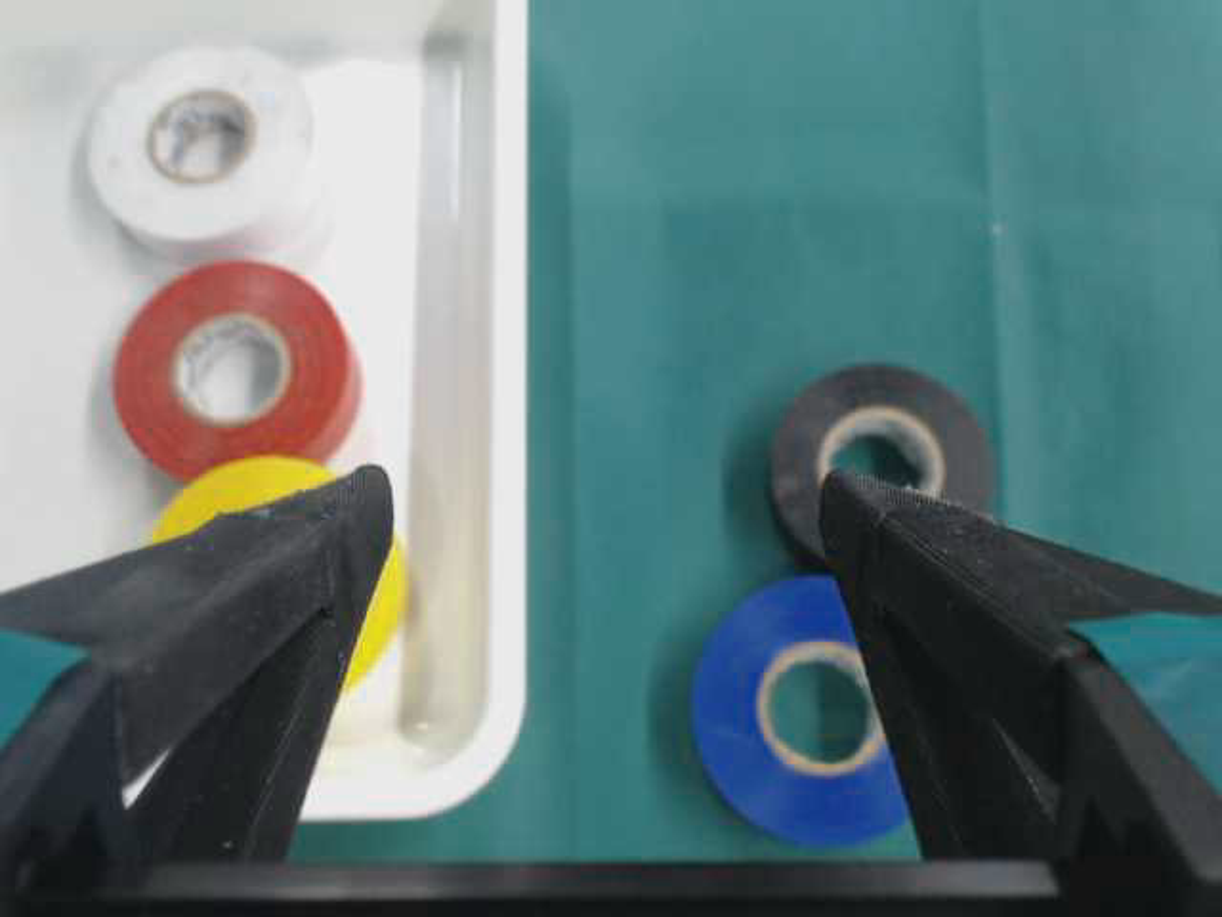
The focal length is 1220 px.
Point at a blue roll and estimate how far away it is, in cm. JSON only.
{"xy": [816, 803], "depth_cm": 33.8}
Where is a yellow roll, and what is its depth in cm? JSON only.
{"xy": [239, 486], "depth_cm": 35.6}
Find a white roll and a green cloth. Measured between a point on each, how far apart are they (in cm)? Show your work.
White roll: pixel (201, 142), depth ~ 42.4 cm
Green cloth: pixel (787, 191), depth ~ 41.8 cm
Difference across the image ~ 20.5 cm
Depth difference = 42.4 - 41.8 = 0.6 cm
Total distance = sqrt(difference across the image**2 + depth difference**2) = sqrt(20.5**2 + 0.6**2) = 20.5 cm
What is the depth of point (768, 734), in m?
0.34
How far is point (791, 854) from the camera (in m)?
0.35
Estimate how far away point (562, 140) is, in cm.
42.8
